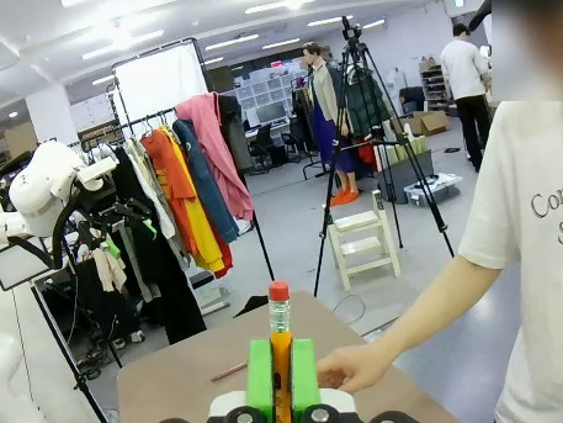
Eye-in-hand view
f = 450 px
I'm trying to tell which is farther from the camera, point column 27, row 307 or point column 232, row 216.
point column 232, row 216
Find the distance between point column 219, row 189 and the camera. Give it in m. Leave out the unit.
2.20
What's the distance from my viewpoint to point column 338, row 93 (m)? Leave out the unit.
4.45
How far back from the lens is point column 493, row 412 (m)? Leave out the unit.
1.70
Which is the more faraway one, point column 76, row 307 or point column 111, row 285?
point column 76, row 307
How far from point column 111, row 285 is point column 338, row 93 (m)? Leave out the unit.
3.15
